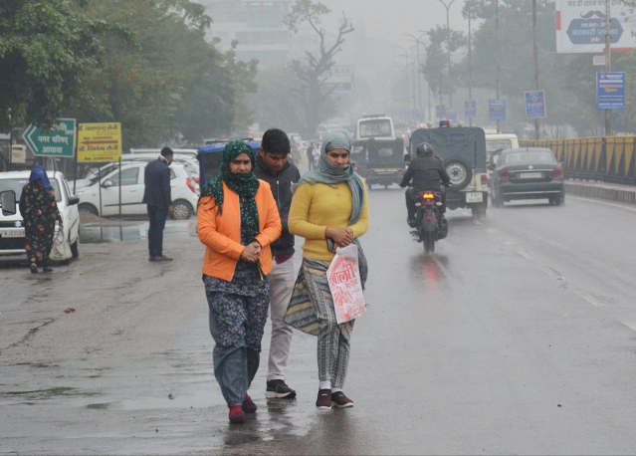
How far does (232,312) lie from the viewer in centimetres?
718

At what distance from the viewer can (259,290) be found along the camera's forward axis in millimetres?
7301

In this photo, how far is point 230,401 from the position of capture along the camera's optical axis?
719cm

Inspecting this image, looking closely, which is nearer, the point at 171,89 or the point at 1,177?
the point at 1,177

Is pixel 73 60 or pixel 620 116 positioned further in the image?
pixel 620 116

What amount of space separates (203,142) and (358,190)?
53501mm

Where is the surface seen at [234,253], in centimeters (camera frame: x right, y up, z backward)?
(-49, -15, -705)

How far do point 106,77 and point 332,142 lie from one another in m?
28.1

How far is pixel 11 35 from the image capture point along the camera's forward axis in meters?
19.7

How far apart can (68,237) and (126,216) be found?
12832mm

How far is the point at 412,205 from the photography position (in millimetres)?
19344

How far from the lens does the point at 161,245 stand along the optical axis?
65.0 feet

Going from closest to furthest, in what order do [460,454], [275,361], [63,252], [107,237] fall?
[460,454] → [275,361] → [63,252] → [107,237]

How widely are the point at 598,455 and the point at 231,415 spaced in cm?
217

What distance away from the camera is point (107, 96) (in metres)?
33.8

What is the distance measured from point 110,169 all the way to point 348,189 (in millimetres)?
25098

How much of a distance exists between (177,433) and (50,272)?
1218cm

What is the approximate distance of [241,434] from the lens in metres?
6.94

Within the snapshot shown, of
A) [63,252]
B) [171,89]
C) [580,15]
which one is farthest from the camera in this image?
[580,15]

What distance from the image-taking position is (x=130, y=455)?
6.45 meters

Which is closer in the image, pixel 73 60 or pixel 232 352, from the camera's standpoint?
pixel 232 352

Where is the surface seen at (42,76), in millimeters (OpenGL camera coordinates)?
(-4580, 2522, -20141)

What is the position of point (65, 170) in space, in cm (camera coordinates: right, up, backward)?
(-845, 191, -4050)
